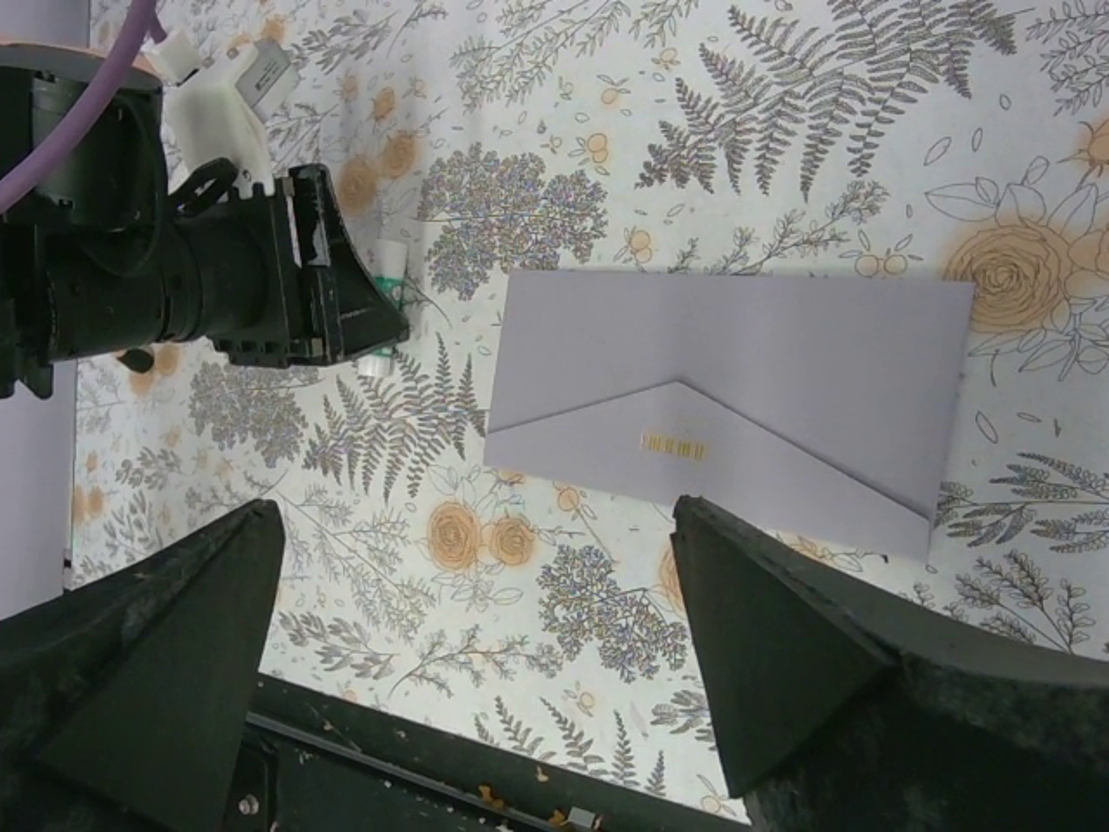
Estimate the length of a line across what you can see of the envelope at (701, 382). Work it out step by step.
True size: about 21.7 cm
Edges: (499, 350), (951, 422)
Apparent size = sqrt((951 - 499)^2 + (422 - 350)^2) = 458 px
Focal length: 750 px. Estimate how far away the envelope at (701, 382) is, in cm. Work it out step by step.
Distance from the camera = focal length * true size / apparent size = 750 * 21.7 / 458 = 35.5 cm
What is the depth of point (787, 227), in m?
0.33
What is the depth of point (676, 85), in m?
0.36
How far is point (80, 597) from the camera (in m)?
0.10
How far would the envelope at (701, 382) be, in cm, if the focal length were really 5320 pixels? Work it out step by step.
Distance from the camera = focal length * true size / apparent size = 5320 * 21.7 / 458 = 252.1 cm
